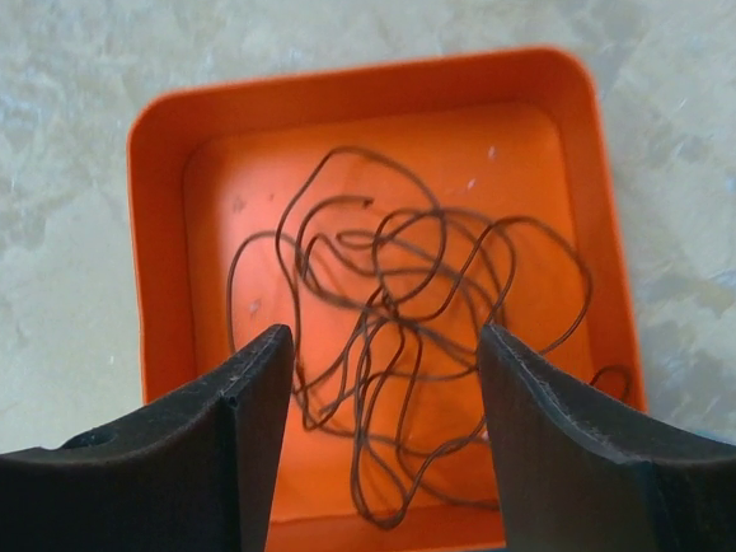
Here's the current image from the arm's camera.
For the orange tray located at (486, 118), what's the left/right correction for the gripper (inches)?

right: 1.9 in

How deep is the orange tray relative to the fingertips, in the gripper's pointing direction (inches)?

5.6 in

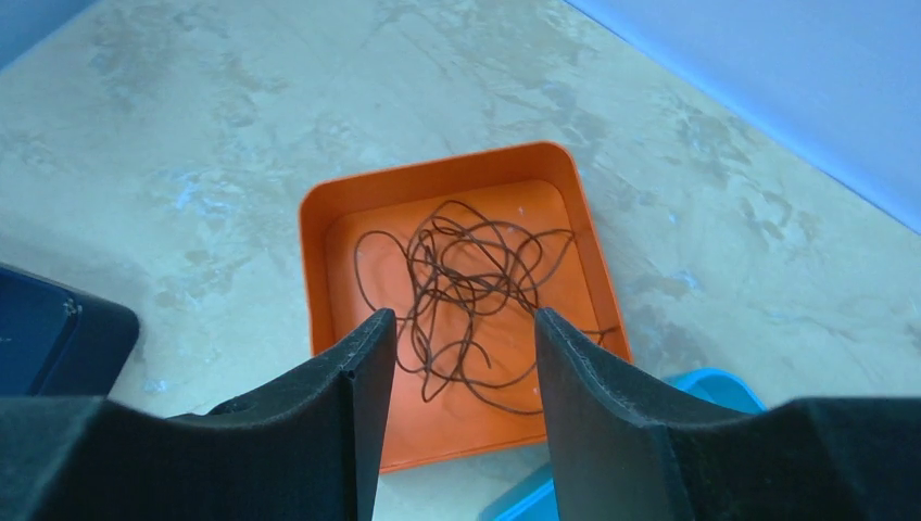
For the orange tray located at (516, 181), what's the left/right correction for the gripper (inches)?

right: 1.5 in

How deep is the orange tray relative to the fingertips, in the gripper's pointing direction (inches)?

7.7 in

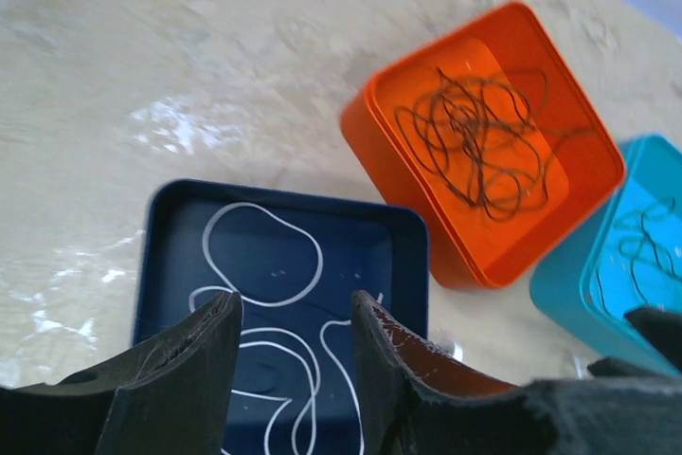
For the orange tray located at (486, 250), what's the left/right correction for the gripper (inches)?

right: 6.3 in

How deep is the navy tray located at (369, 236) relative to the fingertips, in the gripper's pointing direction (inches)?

5.4 in

